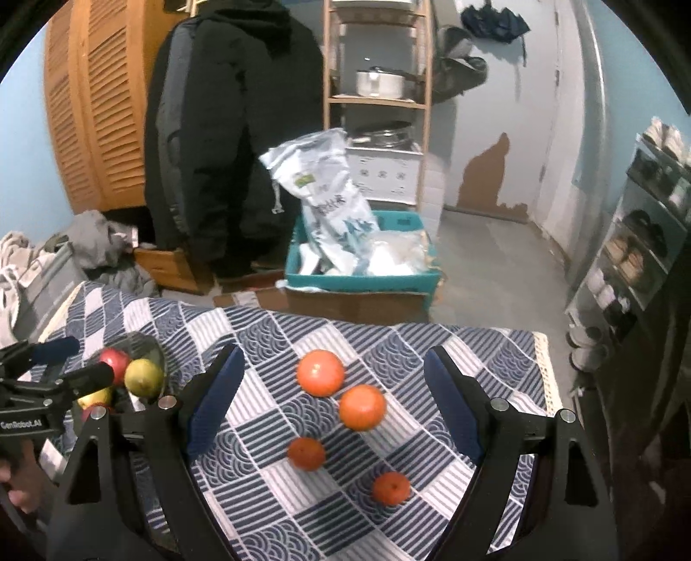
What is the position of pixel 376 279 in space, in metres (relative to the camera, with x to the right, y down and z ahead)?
(0.090, 0.000, 0.567)

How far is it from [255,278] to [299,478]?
71.3 cm

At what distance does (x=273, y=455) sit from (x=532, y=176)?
1.92 m

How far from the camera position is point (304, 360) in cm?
35.3

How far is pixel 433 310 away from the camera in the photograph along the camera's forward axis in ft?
3.20

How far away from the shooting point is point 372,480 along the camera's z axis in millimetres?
264

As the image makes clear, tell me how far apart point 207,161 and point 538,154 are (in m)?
1.78

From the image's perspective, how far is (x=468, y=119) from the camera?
1.17 meters

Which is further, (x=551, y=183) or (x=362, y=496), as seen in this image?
(x=551, y=183)

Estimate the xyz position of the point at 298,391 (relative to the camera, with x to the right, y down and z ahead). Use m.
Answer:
(-0.052, 0.164, 0.365)

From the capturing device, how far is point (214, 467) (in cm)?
26.0

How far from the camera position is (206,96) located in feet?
1.50

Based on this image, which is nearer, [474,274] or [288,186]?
[288,186]

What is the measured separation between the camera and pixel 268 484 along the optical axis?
255 mm

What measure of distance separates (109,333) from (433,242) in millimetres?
1315

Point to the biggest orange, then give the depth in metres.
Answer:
(321, 372), 0.337 metres

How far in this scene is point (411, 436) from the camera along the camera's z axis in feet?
1.02

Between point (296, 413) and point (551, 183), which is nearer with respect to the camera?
point (296, 413)
